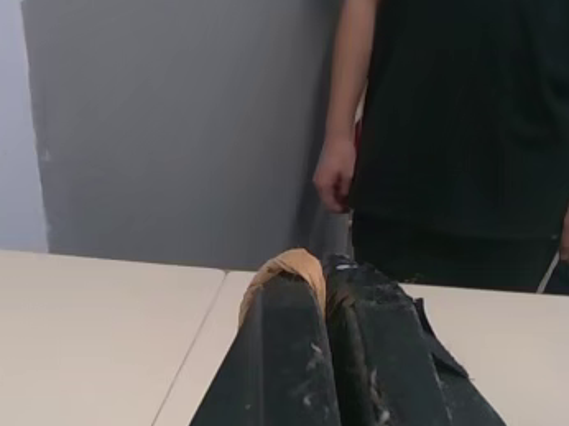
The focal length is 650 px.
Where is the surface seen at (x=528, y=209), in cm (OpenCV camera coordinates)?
(35.0, -0.4, 94.0)

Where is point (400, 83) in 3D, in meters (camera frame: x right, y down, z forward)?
(0.160, -0.179, 0.912)

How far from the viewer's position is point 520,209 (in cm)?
93.9

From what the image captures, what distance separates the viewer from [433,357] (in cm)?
7.2

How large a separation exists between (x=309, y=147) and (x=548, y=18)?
1.244 feet

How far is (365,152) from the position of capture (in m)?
0.959

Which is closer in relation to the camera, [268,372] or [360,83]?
[268,372]

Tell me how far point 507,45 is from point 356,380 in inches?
35.13

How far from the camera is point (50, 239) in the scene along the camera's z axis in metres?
1.079

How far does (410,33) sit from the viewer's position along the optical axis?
89.2cm

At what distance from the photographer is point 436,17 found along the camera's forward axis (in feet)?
2.886

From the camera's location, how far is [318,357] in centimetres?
6.8

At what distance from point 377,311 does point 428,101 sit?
86.7cm

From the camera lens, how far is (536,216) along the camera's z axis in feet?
3.103

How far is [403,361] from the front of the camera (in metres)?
0.069

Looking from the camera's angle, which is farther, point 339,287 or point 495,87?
point 495,87

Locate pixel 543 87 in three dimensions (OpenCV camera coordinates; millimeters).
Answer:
(350, -169, 891)

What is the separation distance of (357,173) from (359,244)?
0.438 feet

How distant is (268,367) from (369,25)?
901 millimetres
